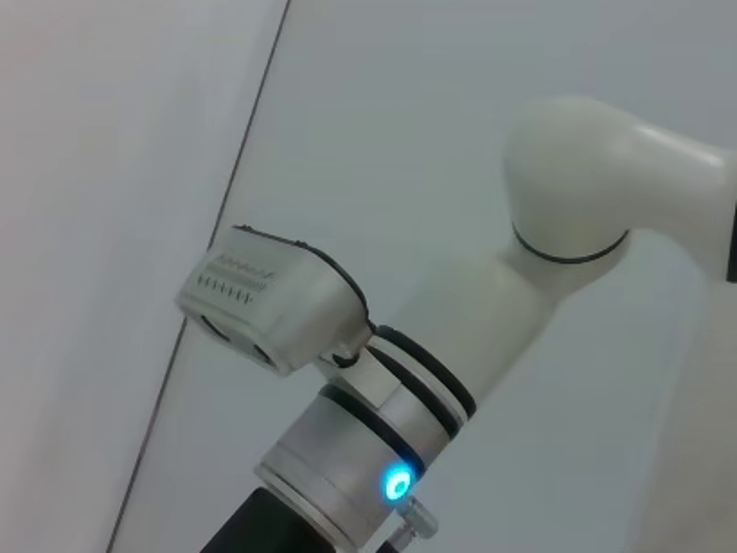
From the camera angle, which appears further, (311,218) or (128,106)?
(311,218)

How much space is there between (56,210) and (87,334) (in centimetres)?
10.9

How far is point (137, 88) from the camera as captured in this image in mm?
773

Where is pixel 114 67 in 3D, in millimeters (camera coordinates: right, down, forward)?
(-168, -139, 743)

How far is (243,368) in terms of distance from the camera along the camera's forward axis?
0.900m

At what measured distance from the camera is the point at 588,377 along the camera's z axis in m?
0.829

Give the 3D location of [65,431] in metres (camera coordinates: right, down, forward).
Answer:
(-0.218, 0.113, 0.801)

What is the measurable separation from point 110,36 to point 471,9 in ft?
1.033

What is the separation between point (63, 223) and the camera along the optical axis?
73.6 cm

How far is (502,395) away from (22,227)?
370mm

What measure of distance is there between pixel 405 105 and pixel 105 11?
0.275 m

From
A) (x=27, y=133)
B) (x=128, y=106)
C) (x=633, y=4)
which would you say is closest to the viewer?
(x=27, y=133)

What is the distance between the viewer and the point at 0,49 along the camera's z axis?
64.0 centimetres

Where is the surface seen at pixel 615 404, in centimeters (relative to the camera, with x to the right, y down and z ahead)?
(18.7, 9.8, 82.1)

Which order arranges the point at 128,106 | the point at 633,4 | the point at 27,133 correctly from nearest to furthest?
the point at 27,133, the point at 128,106, the point at 633,4

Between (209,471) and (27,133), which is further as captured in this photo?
(209,471)

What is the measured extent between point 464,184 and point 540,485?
0.247m

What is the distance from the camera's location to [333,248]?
90.0 centimetres

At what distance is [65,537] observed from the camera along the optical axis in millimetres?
837

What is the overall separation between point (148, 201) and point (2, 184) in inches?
6.39

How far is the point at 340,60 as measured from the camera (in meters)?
0.929

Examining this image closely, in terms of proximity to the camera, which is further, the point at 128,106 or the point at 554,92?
the point at 554,92

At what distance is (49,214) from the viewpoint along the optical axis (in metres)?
0.719
